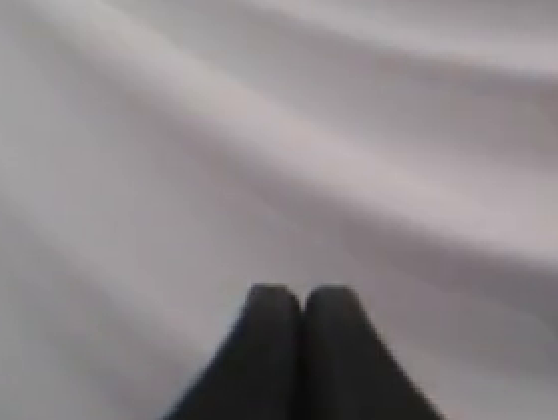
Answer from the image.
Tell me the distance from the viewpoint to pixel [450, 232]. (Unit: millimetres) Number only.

1024

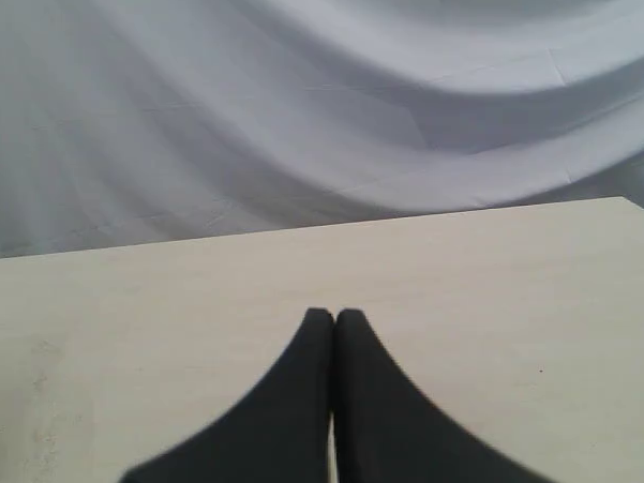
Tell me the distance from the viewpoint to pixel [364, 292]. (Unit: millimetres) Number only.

561

